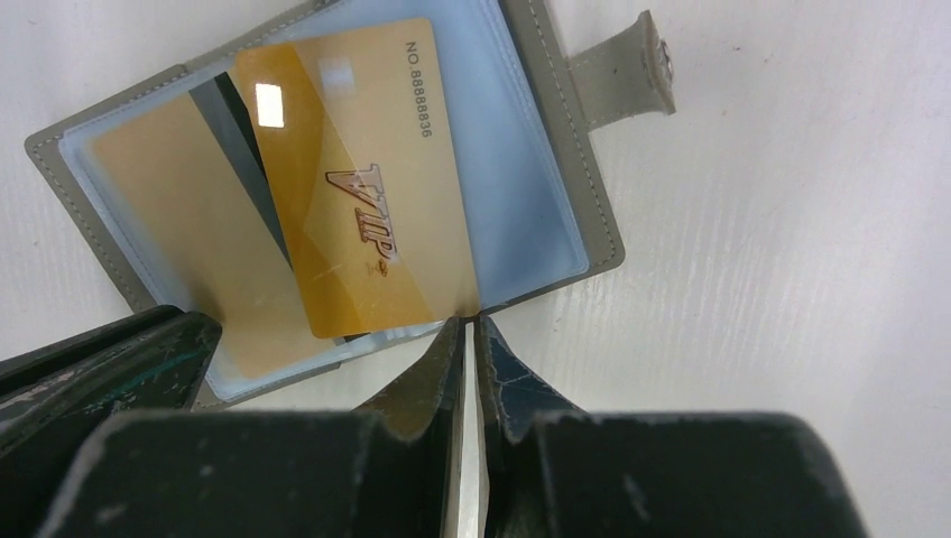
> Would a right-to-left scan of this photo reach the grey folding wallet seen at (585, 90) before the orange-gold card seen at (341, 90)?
yes
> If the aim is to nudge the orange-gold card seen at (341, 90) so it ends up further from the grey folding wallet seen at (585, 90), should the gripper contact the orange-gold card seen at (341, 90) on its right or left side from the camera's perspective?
right
